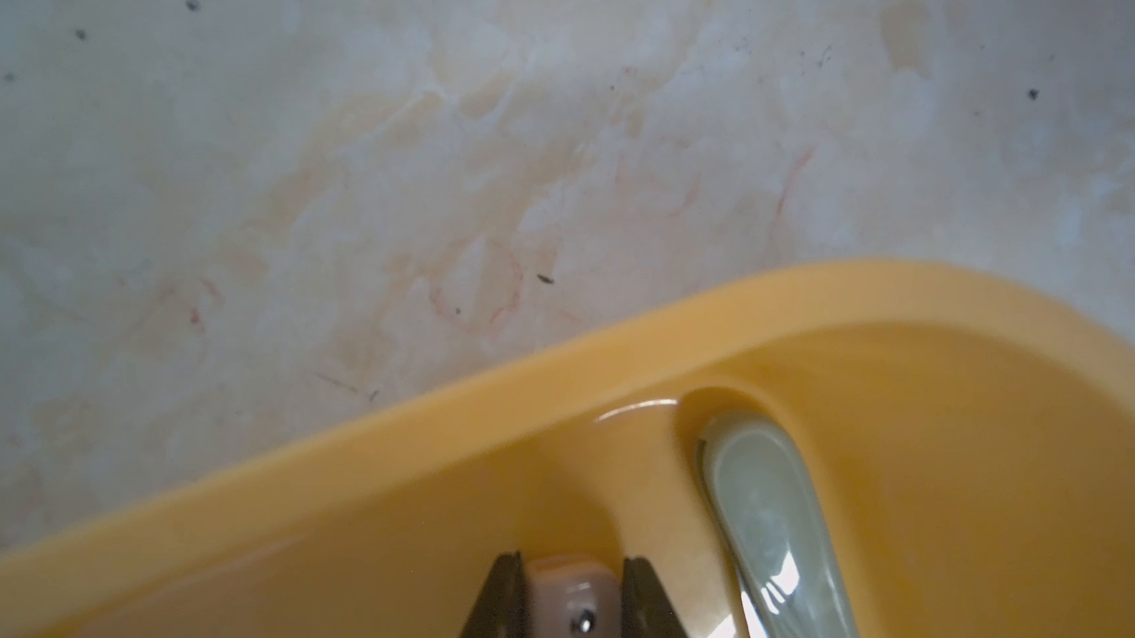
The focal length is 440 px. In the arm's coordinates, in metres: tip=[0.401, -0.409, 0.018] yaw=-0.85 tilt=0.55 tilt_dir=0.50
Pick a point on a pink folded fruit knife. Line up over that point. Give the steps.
Pink folded fruit knife: pixel (572, 596)
Where the gripper would land: (552, 557)
Offset right in the picture ~ 0.001 m
Offset up in the picture ~ 0.002 m
Picture right, in the arm's axes = (cos(yaw), sin(yaw)) = (cos(-0.85), sin(-0.85)) = (0.660, -0.751)
Picture up, in the arm's axes = (-sin(yaw), cos(yaw)) = (0.751, 0.660)
Move = offset right * picture right + offset up * picture up = 0.001 * (0.660, -0.751) + 0.002 * (0.751, 0.660) = (0.002, 0.001) m
New position = tip + move = (0.401, -0.409) + (0.002, 0.001) = (0.403, -0.408) m
Distance to move = sqrt(0.002**2 + 0.001**2) = 0.002 m
Lined up already (within 0.02 m)? 0.002 < 0.02, so yes
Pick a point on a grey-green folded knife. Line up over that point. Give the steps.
Grey-green folded knife: pixel (773, 543)
Where the gripper would land: (552, 557)
Offset right in the picture ~ 0.040 m
Offset up in the picture ~ 0.008 m
Picture right, in the arm's axes = (cos(yaw), sin(yaw)) = (cos(-0.85), sin(-0.85)) = (0.660, -0.751)
Picture up, in the arm's axes = (-sin(yaw), cos(yaw)) = (0.751, 0.660)
Move = offset right * picture right + offset up * picture up = 0.040 * (0.660, -0.751) + 0.008 * (0.751, 0.660) = (0.032, -0.025) m
New position = tip + move = (0.401, -0.409) + (0.032, -0.025) = (0.433, -0.434) m
Distance to move = sqrt(0.032**2 + (-0.025)**2) = 0.041 m
Lined up already (within 0.02 m)? 0.041 >= 0.02, so no
